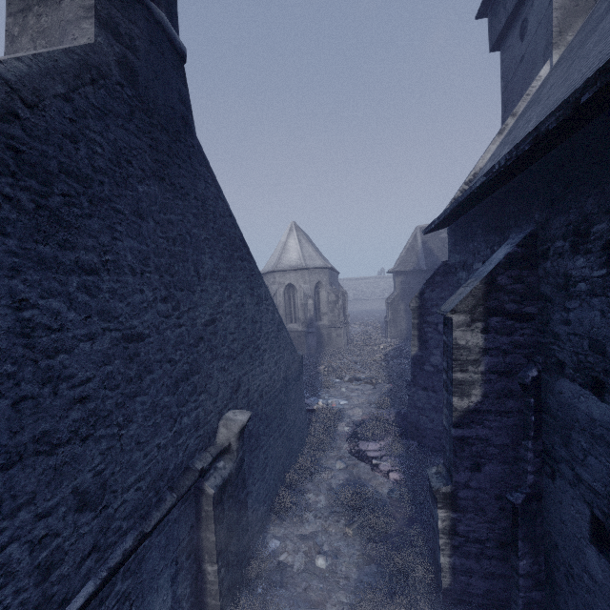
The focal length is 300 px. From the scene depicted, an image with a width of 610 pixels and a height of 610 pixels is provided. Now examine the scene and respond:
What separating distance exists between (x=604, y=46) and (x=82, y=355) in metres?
7.15

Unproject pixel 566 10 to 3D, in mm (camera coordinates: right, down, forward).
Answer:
(6655, -7479, 7758)

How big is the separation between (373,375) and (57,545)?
17504 millimetres

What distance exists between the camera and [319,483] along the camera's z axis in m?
8.70

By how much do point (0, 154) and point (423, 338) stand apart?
972 centimetres

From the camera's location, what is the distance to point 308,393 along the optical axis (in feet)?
53.3

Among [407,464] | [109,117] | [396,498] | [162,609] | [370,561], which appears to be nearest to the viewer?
[109,117]

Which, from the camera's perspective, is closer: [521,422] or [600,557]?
[600,557]

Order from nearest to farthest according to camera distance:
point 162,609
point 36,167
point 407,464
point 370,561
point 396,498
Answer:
point 36,167
point 162,609
point 370,561
point 396,498
point 407,464

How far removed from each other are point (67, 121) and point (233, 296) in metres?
3.79

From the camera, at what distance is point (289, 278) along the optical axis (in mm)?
26094

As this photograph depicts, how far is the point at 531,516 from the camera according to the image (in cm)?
457

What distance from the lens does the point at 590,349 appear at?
347 cm

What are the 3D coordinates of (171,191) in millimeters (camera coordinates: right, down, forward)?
(-1983, -1686, 4516)

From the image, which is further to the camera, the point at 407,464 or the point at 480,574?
the point at 407,464

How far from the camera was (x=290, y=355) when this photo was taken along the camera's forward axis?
9703 millimetres

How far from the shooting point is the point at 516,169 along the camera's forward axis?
4441 mm

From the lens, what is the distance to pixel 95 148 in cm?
321

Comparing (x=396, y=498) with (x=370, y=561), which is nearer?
(x=370, y=561)

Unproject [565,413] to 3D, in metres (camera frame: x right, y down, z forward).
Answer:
(3.38, 1.40, 3.96)

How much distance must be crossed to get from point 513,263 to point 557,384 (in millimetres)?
1768

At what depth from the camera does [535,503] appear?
458cm

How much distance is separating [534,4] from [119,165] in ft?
39.8
